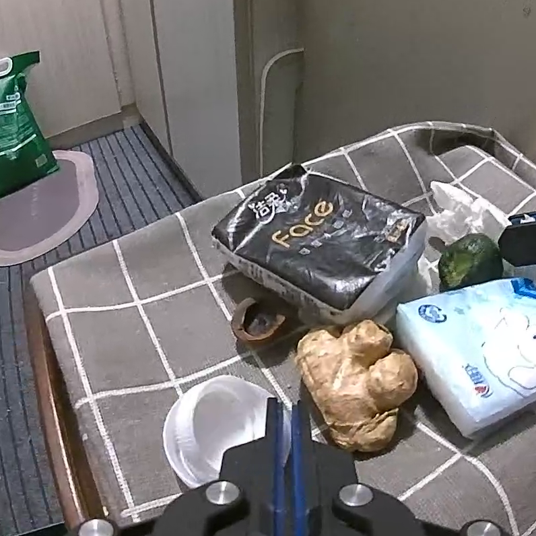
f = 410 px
Can you tell me whether the small brown shell-like scrap or the ginger root is closer to the camera?
the ginger root
Out of the soft blue tissue pack at (499, 351) and the black pack at (317, 240), which is closer in?
the soft blue tissue pack
The ginger root at (357, 379) from the green bag at (3, 124), distance?
about 126.9 cm
Tell me the width of the black pack at (317, 240) in the real world.
about 8.0 cm
which is deeper the white cup or the green bag
the green bag
